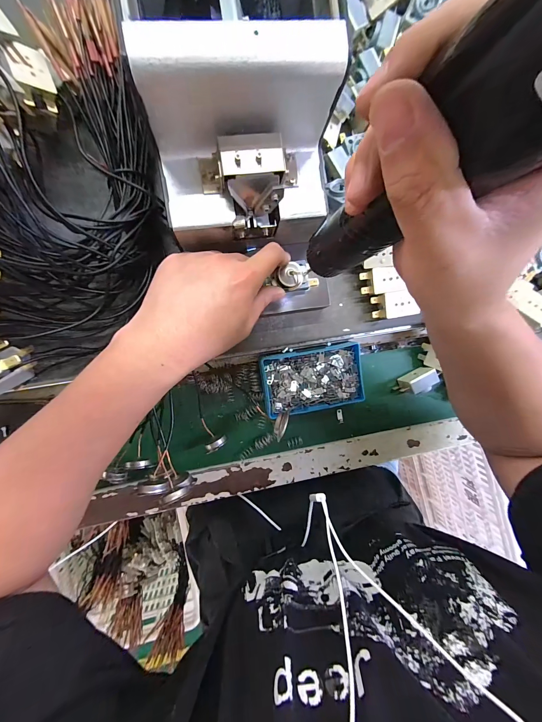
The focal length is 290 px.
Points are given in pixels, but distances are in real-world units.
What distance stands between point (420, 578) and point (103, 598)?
849 millimetres

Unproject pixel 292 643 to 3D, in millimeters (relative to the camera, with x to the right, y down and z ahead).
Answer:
(14, 192, 198)

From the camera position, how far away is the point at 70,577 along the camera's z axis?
769 millimetres

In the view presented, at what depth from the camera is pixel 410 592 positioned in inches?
9.02

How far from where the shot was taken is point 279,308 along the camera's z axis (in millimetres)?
293

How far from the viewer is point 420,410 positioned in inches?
14.49

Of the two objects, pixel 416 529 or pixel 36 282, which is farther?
pixel 416 529

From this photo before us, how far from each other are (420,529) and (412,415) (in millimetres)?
127

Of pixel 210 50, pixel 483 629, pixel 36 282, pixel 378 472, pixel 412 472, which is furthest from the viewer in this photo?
pixel 412 472

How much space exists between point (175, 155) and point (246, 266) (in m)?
0.10

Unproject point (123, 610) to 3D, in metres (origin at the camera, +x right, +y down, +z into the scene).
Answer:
(-0.378, 0.641, 0.751)

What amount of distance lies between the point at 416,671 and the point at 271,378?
24.6 centimetres

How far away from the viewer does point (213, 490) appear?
345 millimetres

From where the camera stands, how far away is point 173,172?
22.1 centimetres

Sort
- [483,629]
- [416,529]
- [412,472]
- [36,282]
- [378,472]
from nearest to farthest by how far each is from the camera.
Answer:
[483,629], [36,282], [416,529], [378,472], [412,472]

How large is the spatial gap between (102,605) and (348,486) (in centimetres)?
77.5

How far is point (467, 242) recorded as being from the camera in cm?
10.7

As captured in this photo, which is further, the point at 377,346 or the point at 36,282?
the point at 377,346

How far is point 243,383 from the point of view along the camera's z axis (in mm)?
337

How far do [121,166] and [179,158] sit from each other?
77 mm

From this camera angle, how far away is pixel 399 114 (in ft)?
0.28

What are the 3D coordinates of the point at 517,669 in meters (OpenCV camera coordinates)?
(0.141, 0.177, 0.167)

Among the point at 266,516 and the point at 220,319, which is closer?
the point at 220,319
